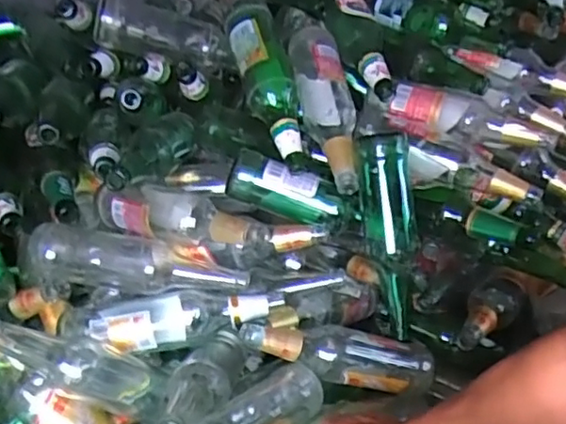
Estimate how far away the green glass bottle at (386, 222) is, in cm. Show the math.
Edge pixels: (380, 132), (403, 340)
Real size: about 27.1 cm
Size in the image = sqrt((403 - 380)^2 + (340 - 132)^2) = 209 px
Focal length: about 610 px
Distance = focal length * real size / size in the image = 610 * 27.1 / 209 = 79.1 cm
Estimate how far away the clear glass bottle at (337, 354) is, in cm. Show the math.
Edge pixels: (239, 334), (435, 370)
Real size: about 24.8 cm
Size in the image = sqrt((435 - 239)^2 + (370 - 334)^2) = 199 px
Distance = focal length * real size / size in the image = 610 * 24.8 / 199 = 76.0 cm
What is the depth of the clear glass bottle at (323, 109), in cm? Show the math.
Edge pixels: (310, 24), (349, 194)
Real size: about 23.2 cm
Size in the image = sqrt((349 - 310)^2 + (194 - 24)^2) = 174 px
Distance = focal length * real size / size in the image = 610 * 23.2 / 174 = 81.3 cm
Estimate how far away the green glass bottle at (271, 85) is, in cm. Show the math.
Edge pixels: (245, 2), (293, 167)
Real size: about 22.8 cm
Size in the image = sqrt((293 - 245)^2 + (167 - 2)^2) = 172 px
Distance = focal length * real size / size in the image = 610 * 22.8 / 172 = 80.9 cm
